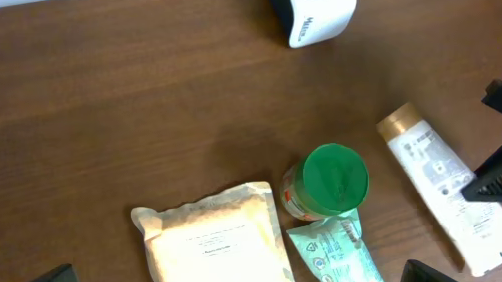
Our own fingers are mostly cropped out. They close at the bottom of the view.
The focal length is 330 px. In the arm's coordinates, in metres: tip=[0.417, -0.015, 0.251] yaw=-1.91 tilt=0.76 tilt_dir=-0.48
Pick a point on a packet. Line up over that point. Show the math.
Packet: pixel (217, 256)
Going straight down, the gripper lands at: (208, 268)
Offset right in the picture ≈ 0.009 m
Offset up in the picture ≈ 0.012 m
Picture right, in the arm's axes = (cos(yaw), sin(yaw)) = (cos(-1.91), sin(-1.91)) = (-0.333, -0.943)
Picture up, in the arm's axes = (-sin(yaw), cos(yaw)) = (0.943, -0.333)
Move = offset right · picture right + offset up · picture up = 0.009 · (-0.333, -0.943) + 0.012 · (0.943, -0.333) = (0.008, -0.012) m
Goal = tip + move = (0.417, -0.015) + (0.008, -0.012) = (0.425, -0.027) m
Length of the move = √(0.008² + (-0.012)²) = 0.014 m
Lined up to begin with (within 0.02 m)? 0.014 < 0.02, so yes
